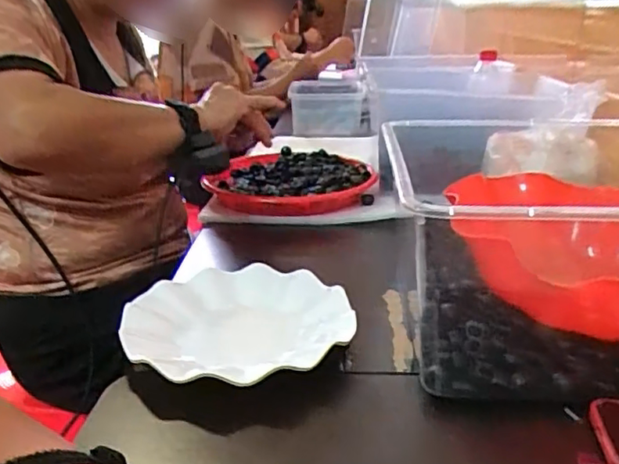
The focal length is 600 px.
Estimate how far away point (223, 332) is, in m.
0.48
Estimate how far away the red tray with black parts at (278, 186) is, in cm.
80.8
